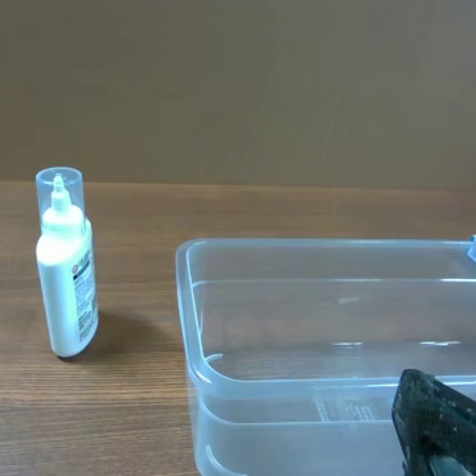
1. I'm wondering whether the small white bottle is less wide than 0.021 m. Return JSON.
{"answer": false}
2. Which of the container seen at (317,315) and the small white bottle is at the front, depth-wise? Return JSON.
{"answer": "small white bottle"}
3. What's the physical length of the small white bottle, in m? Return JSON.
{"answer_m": 0.141}
